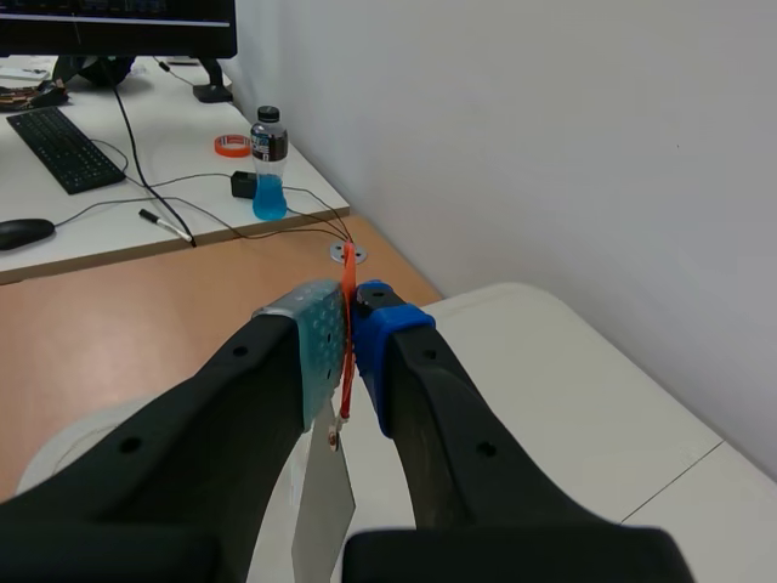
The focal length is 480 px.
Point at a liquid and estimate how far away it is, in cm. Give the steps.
Location: (268, 201)
Edges: (270, 175), (270, 220)
Size in the image = 220 - 175 = 45 px
True size ≈ 9.2 cm
Distance from the camera = focal length * true size / size in the image = 480 * 9.2 / 45 = 98.1 cm
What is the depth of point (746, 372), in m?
0.49
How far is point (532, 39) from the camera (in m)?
0.59
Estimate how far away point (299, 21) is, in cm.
107.2
